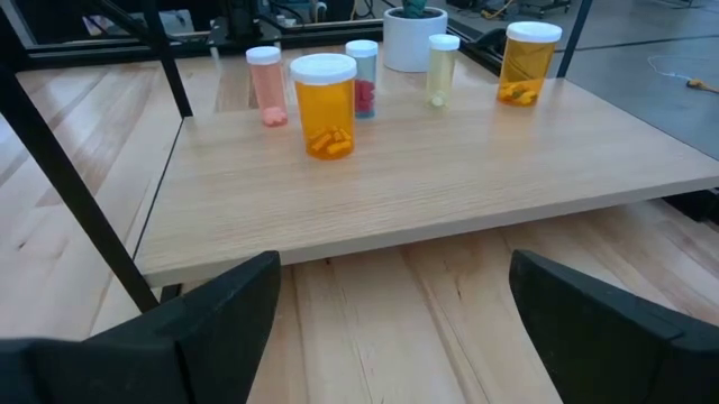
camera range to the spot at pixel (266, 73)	30.5 cm.
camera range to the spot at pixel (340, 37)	70.3 cm.
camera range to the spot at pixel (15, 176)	35.5 cm.
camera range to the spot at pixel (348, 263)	26.9 cm.
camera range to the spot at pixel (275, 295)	10.1 cm.
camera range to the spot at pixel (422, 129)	34.1 cm.
